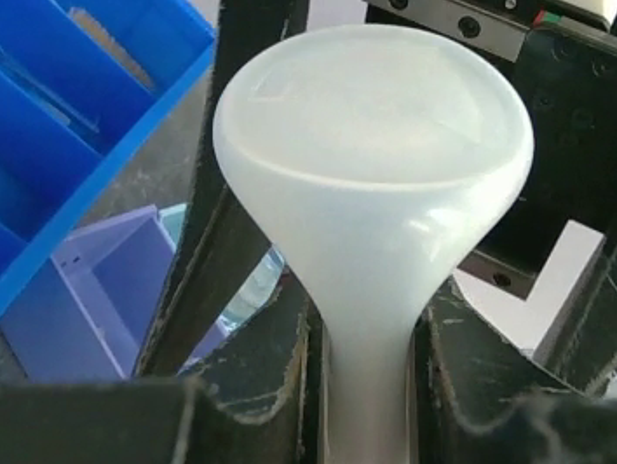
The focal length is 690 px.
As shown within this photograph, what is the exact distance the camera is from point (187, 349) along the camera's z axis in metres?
0.188

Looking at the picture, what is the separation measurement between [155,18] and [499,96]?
18.26 inches

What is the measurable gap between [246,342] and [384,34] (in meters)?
0.069

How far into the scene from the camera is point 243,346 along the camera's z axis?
0.309 ft

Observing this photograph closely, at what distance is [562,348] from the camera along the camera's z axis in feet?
0.511

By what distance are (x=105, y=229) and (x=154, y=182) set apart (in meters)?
0.158

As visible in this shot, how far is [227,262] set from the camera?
0.192 meters

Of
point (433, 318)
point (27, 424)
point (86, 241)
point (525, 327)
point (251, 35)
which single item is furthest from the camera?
point (525, 327)

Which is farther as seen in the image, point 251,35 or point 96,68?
point 96,68

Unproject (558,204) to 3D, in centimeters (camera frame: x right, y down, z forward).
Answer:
(6.5, -0.7, 17.2)

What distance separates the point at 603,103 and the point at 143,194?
0.416m

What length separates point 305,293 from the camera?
115 millimetres

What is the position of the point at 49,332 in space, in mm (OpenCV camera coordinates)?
(-131, 50, 370)

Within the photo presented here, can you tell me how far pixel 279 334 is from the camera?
0.098 meters

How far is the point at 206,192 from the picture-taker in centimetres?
17.8

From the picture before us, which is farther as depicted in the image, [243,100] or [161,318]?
[161,318]

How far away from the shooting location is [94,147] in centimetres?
48.9

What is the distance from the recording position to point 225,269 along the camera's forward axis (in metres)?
0.193

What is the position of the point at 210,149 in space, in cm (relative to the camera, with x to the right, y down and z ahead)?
(-2.5, -2.2, 17.9)

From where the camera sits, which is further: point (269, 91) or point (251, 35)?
point (251, 35)

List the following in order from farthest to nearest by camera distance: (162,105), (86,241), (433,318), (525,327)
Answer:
(525,327)
(162,105)
(86,241)
(433,318)

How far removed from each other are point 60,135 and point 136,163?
11.9cm

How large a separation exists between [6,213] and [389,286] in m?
0.368
